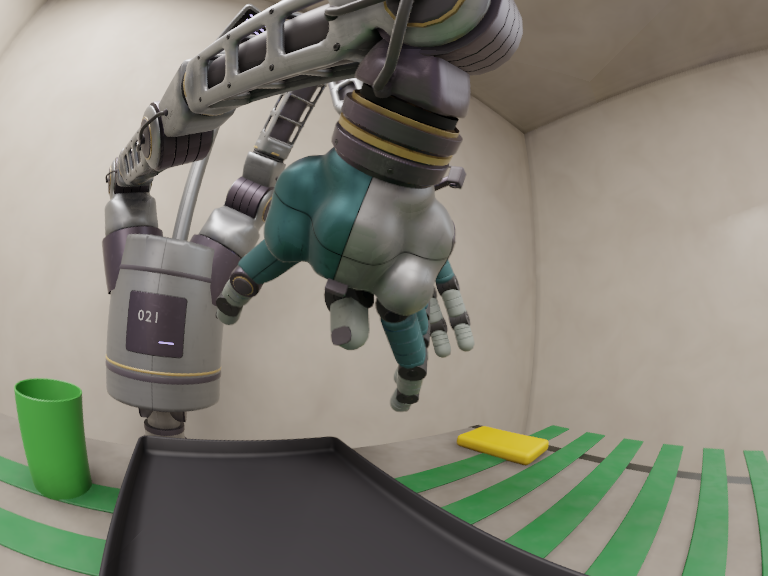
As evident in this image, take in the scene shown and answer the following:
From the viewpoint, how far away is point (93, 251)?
869 mm

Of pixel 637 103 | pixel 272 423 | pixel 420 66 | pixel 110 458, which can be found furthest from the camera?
pixel 637 103

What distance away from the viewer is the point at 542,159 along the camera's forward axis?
2438mm

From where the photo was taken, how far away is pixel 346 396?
4.750 feet

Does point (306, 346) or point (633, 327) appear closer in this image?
point (306, 346)

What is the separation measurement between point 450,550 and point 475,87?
2821 mm

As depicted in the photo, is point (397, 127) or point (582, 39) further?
point (582, 39)

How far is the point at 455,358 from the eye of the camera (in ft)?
6.06

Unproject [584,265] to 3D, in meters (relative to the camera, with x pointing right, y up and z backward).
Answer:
(1.573, 0.177, -2.034)

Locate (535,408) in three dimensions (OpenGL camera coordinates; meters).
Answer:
(1.276, -1.015, -2.213)

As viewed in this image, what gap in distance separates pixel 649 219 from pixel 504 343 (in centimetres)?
146.5

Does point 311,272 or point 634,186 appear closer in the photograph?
point 311,272

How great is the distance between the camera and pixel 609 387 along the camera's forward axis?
5.583 ft

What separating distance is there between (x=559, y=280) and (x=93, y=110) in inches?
129.62

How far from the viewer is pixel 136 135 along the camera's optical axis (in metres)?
0.37

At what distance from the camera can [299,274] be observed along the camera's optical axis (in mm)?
1376

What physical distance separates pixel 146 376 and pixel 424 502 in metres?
0.64

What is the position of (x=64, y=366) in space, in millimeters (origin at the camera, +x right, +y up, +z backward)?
(-1357, -333, -749)

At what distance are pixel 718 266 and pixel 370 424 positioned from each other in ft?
7.88

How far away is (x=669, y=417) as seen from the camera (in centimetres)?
124.6

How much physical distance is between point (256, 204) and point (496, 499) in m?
0.83

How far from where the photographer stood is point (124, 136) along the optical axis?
930 mm

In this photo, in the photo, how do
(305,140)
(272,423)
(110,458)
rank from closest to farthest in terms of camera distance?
(110,458) < (272,423) < (305,140)
